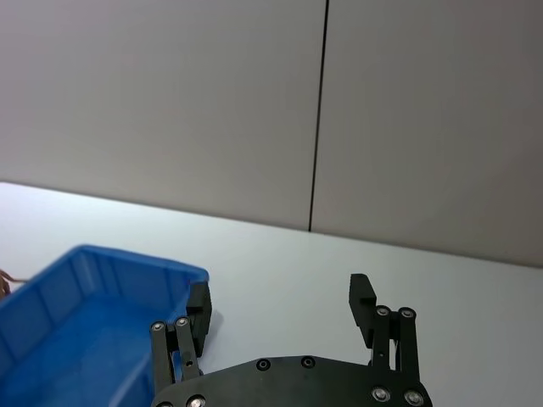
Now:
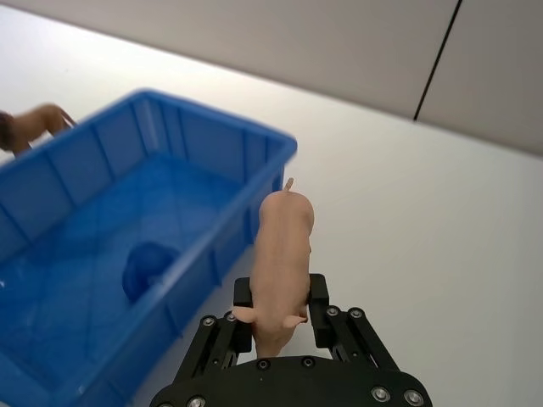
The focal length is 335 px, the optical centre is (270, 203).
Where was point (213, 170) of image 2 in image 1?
[144, 302]
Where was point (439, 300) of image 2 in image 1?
hidden
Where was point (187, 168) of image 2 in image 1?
[121, 304]
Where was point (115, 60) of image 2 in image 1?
[49, 211]
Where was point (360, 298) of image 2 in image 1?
hidden
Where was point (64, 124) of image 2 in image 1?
[4, 283]
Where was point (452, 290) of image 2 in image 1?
hidden
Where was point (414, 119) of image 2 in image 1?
[308, 231]
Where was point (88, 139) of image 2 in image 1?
[31, 297]
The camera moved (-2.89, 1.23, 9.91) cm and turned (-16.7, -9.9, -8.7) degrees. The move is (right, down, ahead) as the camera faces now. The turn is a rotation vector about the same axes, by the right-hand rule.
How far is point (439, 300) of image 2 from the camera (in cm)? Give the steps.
Same point in image 1: hidden, so can't triangulate
Depth: about 25.8 cm
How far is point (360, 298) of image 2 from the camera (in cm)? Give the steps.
Same point in image 1: hidden, so can't triangulate
Depth: about 25.7 cm
